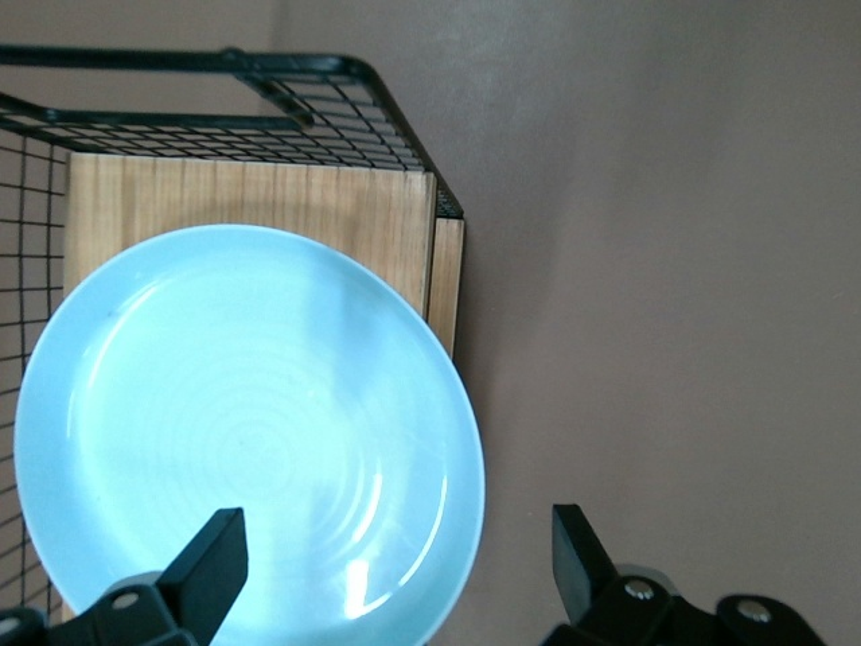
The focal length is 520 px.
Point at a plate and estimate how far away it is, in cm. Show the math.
Location: (242, 431)
Endpoints: (15, 436), (478, 436)
Span in pixels = 478 - 15 = 463 px
Actual span: about 17.5 cm
Distance from the camera = focal length * actual span / span in pixels = 520 * 17.5 / 463 = 19.7 cm
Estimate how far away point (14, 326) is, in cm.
39.1
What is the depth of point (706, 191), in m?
0.324
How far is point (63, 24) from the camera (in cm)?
36.7
